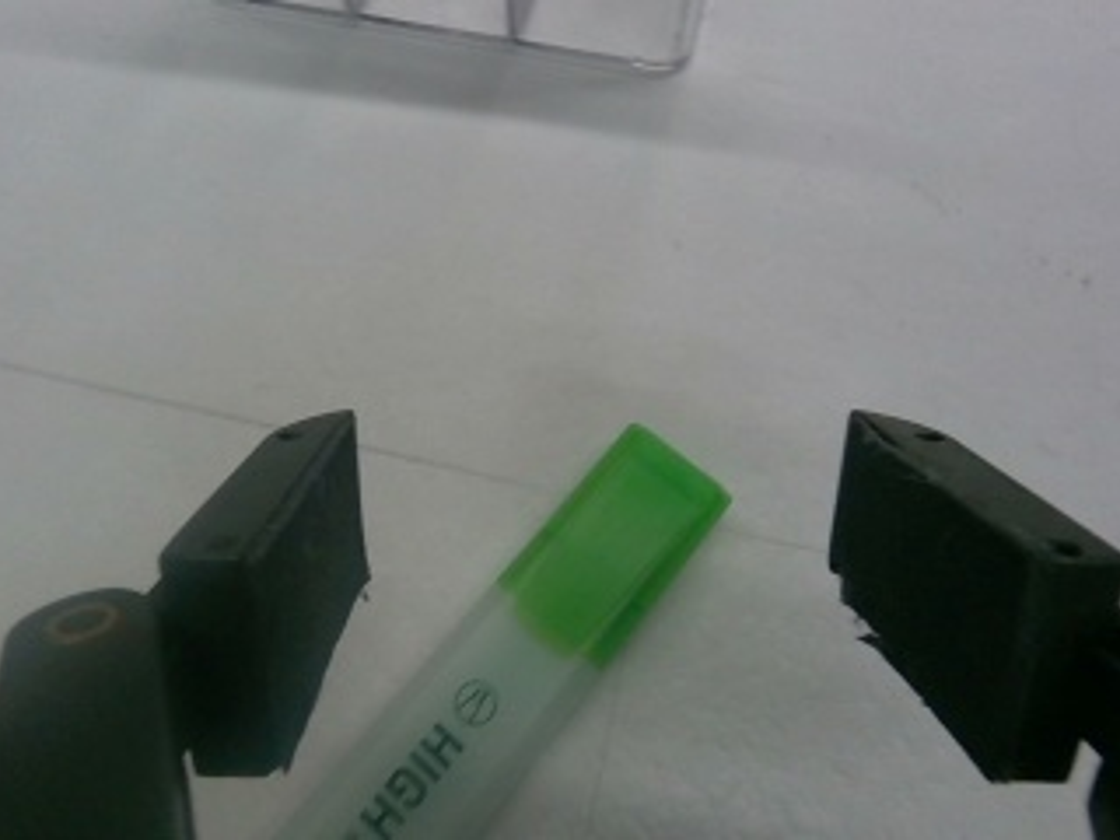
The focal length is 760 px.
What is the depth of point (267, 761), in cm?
7.2
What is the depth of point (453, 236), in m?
0.173
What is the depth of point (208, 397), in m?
0.162
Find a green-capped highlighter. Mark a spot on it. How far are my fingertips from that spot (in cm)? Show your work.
Where the fingertips would meet: pixel (590, 478), depth ~ 11.2 cm
Green-capped highlighter: pixel (442, 757), depth ~ 12.4 cm
Forward = object depth - fingertip depth = 12.4 - 11.2 = 1.2 cm
Right of the fingertips ~ -2.3 cm
Down from the fingertips ~ 4.7 cm
Total distance = sqrt(forward**2 + right**2 + down**2) = sqrt(1.2**2 + (-2.3)**2 + 4.7**2) = 5.4 cm
